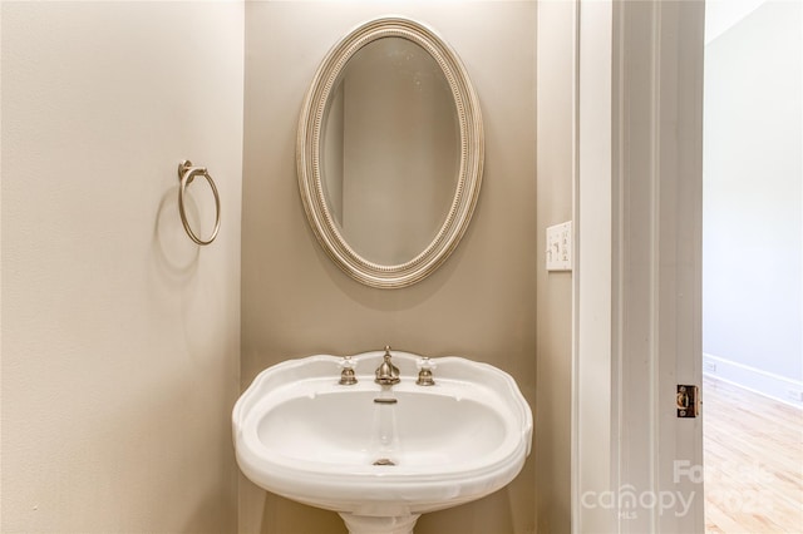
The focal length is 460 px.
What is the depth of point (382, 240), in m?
1.312
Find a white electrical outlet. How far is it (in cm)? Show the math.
Location: (560, 247)
Edge pixels: (558, 270), (562, 223)
Apparent size = √((562 − 558)² + (270 − 223)²) = 47 px
Real size ≈ 10.9 cm
Distance from the camera = focal length × real size ÷ apparent size = 460 × 10.9 ÷ 47 = 106.7 cm
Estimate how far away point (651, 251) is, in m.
0.816
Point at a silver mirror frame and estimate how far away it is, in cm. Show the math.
Location: (314, 156)
Edge pixels: (387, 286), (392, 18)
Apparent size = √((392 − 387)² + (286 − 18)²) = 268 px
Real size ≈ 75.8 cm
Distance from the camera = focal length × real size ÷ apparent size = 460 × 75.8 ÷ 268 = 130.1 cm
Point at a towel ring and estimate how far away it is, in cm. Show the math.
Location: (187, 181)
Edge pixels: (187, 161), (207, 243)
Apparent size = √((207 − 187)² + (243 − 161)²) = 84 px
Real size ≈ 18.8 cm
Distance from the camera = focal length × real size ÷ apparent size = 460 × 18.8 ÷ 84 = 103.0 cm
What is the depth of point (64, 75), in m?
0.730
